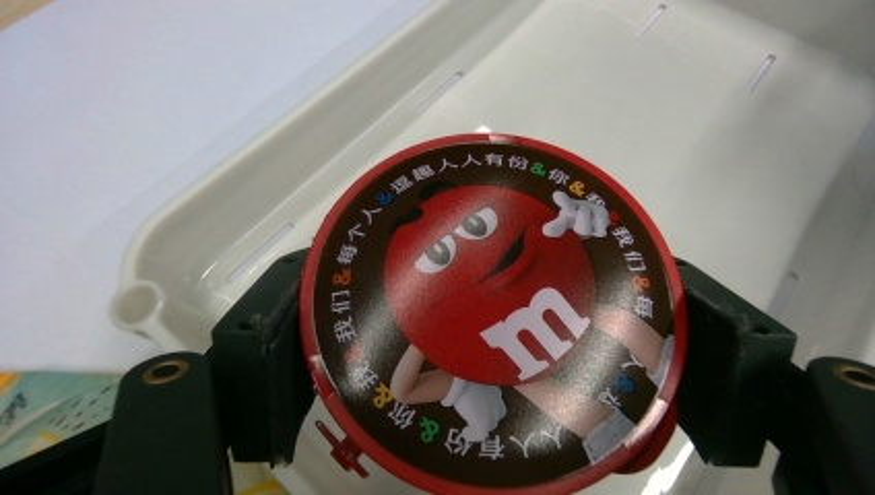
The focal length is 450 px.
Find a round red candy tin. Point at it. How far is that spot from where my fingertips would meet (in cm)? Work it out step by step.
Where the fingertips would meet: at (475, 277), depth ≈ 11.4 cm
Round red candy tin: at (494, 316), depth ≈ 7.5 cm
Forward = object depth - fingertip depth = 7.5 - 11.4 = -3.9 cm
Right of the fingertips ≈ 0.0 cm
Down from the fingertips ≈ 0.4 cm
Total distance = √(forward² + right² + down²) = √((-3.9)² + 0.0² + 0.4²) = 3.9 cm
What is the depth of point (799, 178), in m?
0.204
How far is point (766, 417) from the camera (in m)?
0.069
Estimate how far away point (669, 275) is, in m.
0.078
